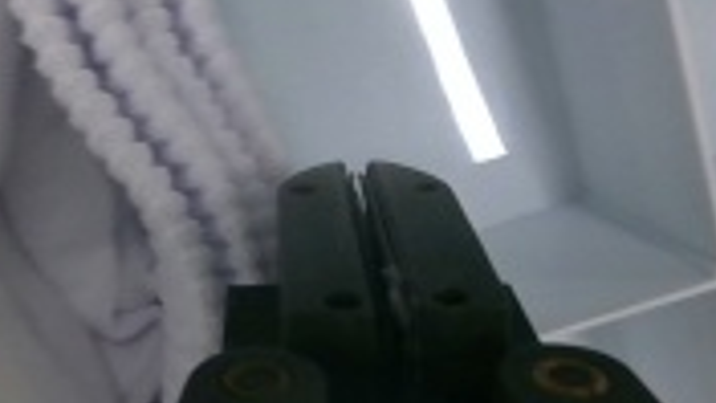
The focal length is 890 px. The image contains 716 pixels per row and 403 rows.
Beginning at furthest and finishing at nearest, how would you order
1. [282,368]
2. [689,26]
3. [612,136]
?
[689,26] → [612,136] → [282,368]

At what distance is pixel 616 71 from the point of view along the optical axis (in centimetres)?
14.6

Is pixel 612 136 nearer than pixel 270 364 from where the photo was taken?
No

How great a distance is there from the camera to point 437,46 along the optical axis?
0.17 meters

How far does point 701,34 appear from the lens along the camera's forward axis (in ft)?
0.58

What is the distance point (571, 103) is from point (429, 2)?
0.03 meters

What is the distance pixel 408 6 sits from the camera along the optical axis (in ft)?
0.55

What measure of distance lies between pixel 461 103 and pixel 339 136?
0.02 meters

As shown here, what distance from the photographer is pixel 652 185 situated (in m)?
0.15

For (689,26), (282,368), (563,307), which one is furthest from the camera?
(689,26)

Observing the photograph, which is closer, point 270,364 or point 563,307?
point 270,364

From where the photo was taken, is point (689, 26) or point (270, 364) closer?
point (270, 364)

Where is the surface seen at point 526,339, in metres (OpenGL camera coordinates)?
(0.015, -0.013, -0.083)

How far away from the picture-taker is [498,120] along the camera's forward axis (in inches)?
6.88

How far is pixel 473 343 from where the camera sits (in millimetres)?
80

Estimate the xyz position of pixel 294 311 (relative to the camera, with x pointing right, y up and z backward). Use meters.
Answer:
(-0.006, -0.010, -0.079)

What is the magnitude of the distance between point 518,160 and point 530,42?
2.3cm

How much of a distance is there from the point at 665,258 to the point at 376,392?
7.7 cm

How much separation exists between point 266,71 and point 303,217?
7.8cm

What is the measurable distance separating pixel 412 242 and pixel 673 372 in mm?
90

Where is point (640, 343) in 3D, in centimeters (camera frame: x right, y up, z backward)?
(5.3, -2.7, -17.2)

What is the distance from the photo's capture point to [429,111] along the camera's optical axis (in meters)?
0.17

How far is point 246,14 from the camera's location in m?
0.17
